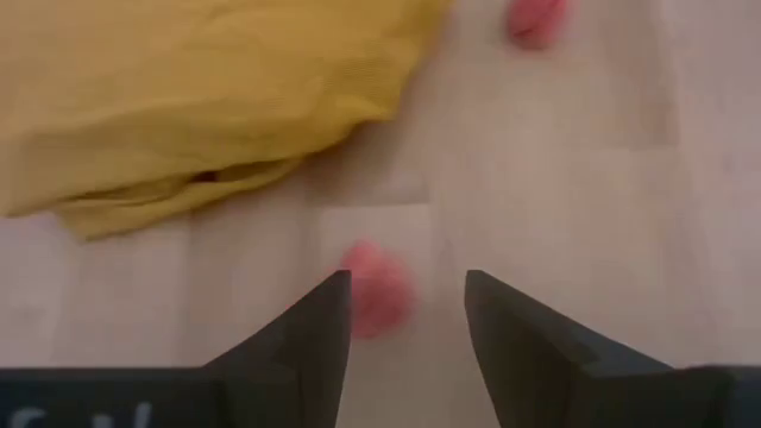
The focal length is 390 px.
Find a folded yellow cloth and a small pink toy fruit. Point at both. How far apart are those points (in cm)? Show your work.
Folded yellow cloth: at (190, 83), depth ≈ 12.4 cm
Small pink toy fruit: at (377, 285), depth ≈ 12.4 cm
Offset across the image ≈ 8.9 cm
Depth offset = 12.4 − 12.4 = 0.0 cm
Distance = √(offset across the image² + depth offset²) = √(8.9² + 0.0²) = 8.9 cm
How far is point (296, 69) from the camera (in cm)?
12.3
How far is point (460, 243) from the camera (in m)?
0.14
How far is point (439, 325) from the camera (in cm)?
13.3
